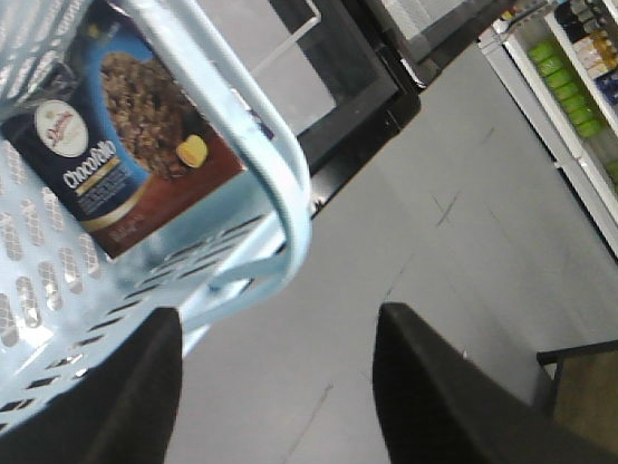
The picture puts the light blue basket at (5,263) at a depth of 36.4 cm.
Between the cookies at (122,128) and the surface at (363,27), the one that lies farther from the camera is the surface at (363,27).
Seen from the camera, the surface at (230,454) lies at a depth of 136.5 cm.
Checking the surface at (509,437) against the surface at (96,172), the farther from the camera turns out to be the surface at (96,172).
